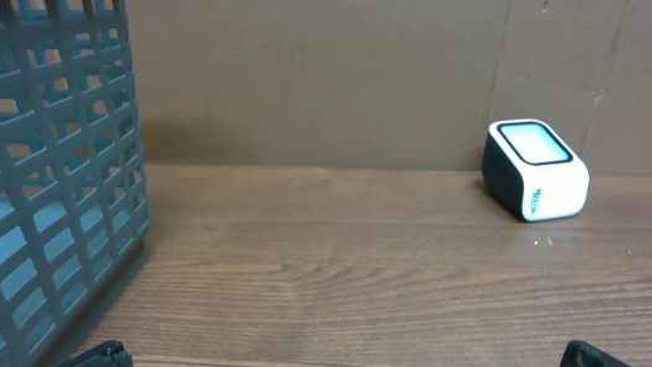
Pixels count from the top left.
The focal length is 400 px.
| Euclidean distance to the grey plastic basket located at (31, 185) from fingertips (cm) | 24.5 |
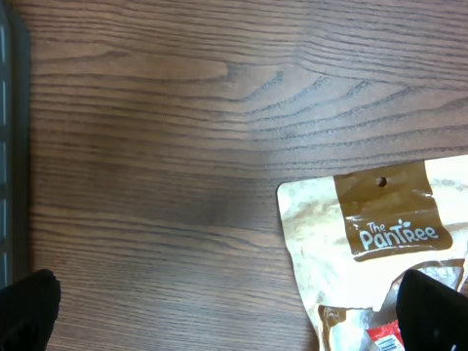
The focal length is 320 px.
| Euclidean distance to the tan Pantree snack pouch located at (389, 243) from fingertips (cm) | 20.7 |
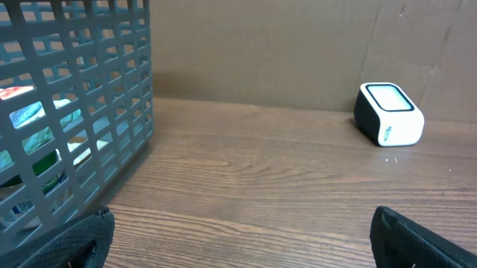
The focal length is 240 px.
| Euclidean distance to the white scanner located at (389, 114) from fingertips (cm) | 44.7 |
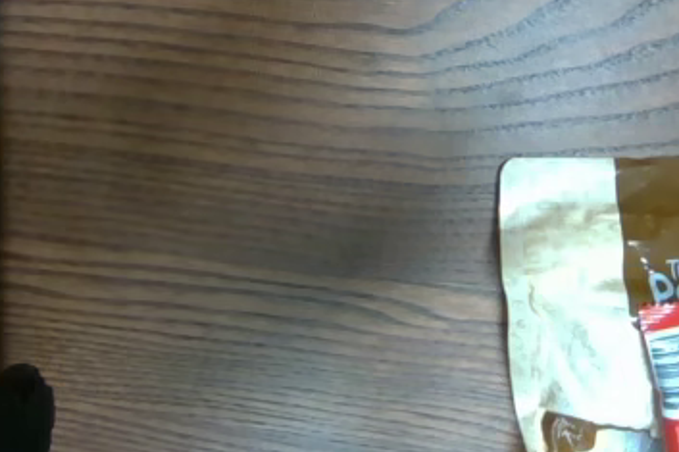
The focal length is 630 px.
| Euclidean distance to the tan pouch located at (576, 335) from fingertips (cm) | 16.1 |
